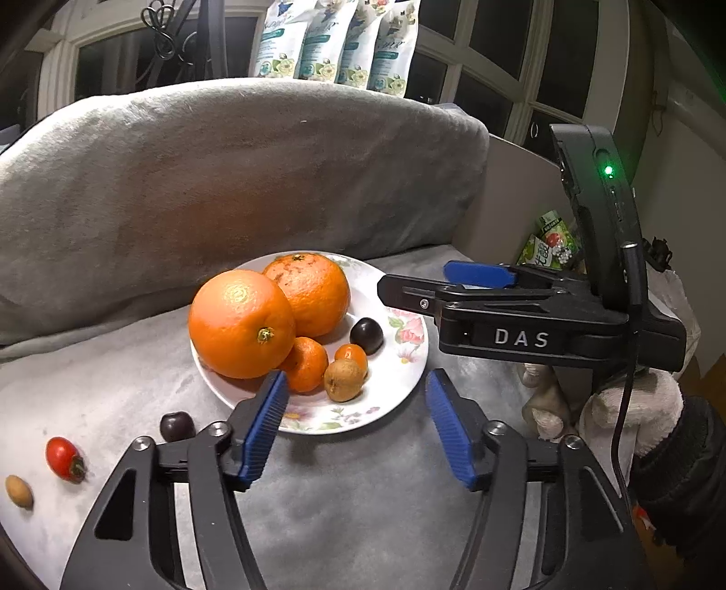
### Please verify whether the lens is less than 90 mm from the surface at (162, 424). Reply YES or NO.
NO

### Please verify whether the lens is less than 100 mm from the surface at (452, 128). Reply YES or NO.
NO

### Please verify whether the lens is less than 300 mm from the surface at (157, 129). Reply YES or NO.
YES

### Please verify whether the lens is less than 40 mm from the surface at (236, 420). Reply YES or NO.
NO

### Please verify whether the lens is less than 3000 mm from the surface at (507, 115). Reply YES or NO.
YES

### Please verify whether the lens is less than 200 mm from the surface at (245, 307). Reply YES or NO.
YES

